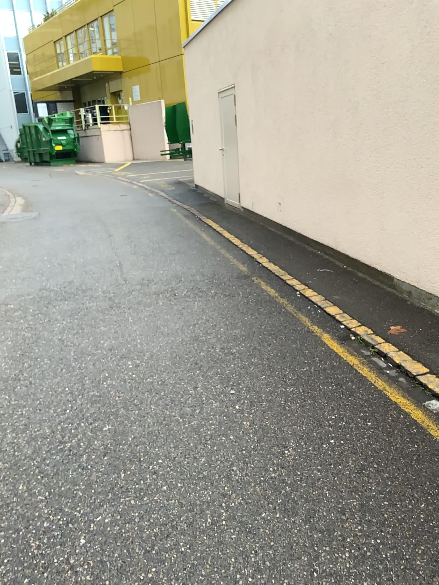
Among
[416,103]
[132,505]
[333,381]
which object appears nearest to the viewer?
[132,505]

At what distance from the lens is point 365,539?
6.39 feet

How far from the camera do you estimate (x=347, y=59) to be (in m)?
4.78

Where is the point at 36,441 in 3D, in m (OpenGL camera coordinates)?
(-0.98, -0.83, -2.62)

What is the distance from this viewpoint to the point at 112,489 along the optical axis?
225cm

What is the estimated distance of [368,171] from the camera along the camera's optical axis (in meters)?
4.64

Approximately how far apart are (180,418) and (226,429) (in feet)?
0.93

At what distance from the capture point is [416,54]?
378 cm

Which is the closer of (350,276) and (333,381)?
(333,381)

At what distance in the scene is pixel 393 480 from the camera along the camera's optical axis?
2270 mm

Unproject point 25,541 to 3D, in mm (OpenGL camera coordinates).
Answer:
(-790, -1045, -2000)

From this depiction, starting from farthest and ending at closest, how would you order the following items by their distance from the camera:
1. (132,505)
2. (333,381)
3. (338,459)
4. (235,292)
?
(235,292)
(333,381)
(338,459)
(132,505)

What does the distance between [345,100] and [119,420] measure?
3836 mm

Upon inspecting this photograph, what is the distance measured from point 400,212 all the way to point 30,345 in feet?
10.7

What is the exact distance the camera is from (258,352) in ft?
11.8

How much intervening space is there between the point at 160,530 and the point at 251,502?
0.41 m

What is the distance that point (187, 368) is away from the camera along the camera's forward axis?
3.37 m

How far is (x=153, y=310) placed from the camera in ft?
14.5

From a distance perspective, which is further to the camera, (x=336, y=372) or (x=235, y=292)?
(x=235, y=292)

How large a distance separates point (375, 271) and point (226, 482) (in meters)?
3.21

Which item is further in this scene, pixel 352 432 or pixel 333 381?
pixel 333 381

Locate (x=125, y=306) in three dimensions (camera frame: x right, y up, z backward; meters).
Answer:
(-0.86, -0.19, -4.54)

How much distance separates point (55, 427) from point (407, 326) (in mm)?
2640
